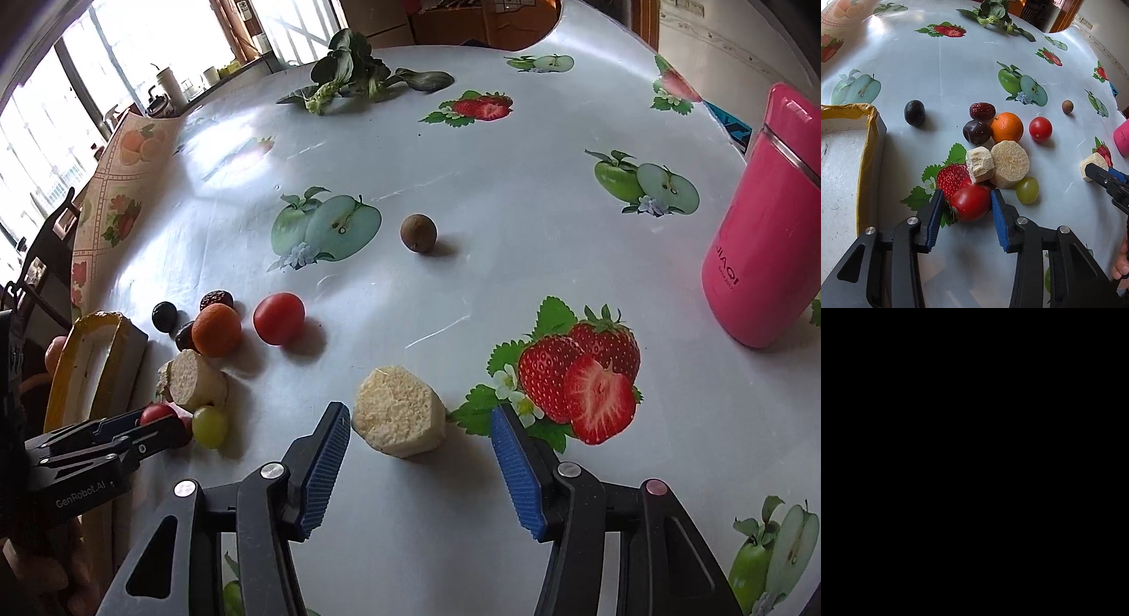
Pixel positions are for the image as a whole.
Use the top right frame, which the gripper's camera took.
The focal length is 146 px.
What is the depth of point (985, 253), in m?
0.110
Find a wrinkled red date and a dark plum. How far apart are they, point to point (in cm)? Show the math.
Wrinkled red date: pixel (982, 111), depth ≈ 15.0 cm
Dark plum: pixel (976, 132), depth ≈ 13.3 cm
Difference across the image ≈ 2.7 cm
Depth difference = 15.0 − 13.3 = 1.7 cm
Straight-line distance = √(difference across the image² + depth difference²) = √(2.7² + 1.7²) = 3.2 cm
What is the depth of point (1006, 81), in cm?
18.9
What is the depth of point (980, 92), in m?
0.174
